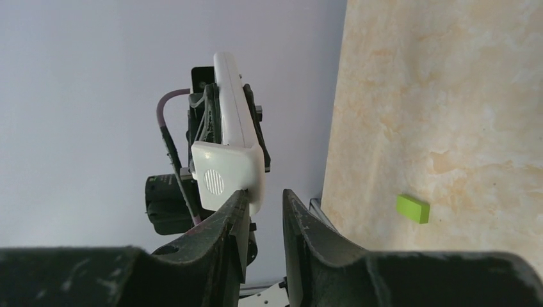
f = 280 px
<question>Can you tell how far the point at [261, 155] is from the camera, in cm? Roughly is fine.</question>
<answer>14</answer>
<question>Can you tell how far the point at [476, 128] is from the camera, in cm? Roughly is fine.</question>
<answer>29</answer>
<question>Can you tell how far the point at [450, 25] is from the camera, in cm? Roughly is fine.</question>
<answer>33</answer>
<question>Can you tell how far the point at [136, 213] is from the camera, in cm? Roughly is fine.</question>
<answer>68</answer>
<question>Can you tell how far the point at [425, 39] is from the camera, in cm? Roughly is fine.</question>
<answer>36</answer>
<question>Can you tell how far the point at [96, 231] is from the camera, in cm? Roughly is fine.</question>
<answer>67</answer>
